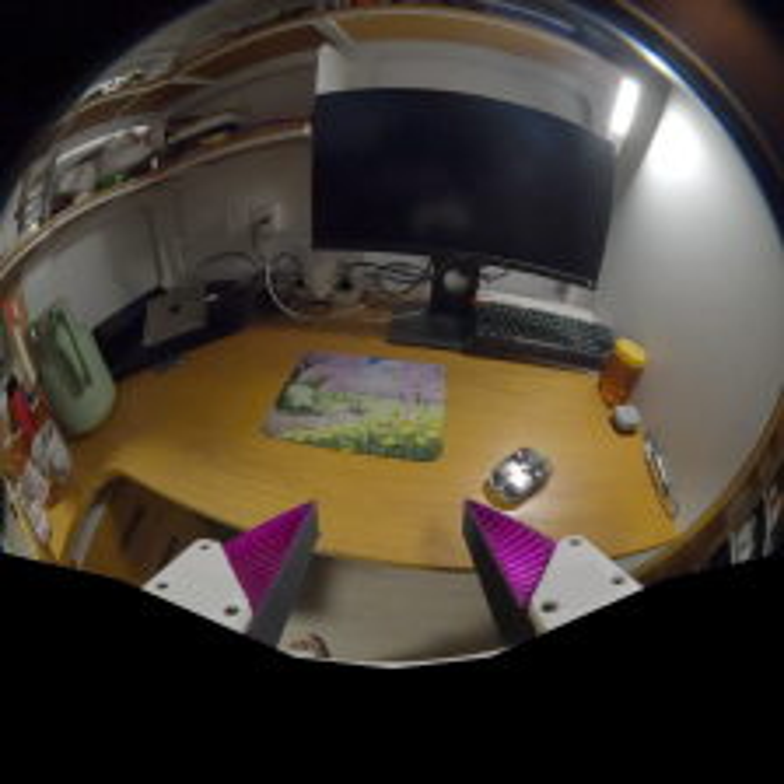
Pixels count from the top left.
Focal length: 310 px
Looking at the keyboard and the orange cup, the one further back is the keyboard.
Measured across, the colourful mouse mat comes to 10 in.
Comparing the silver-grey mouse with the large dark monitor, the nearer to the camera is the silver-grey mouse.
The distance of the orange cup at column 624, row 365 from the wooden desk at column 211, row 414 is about 29 in.
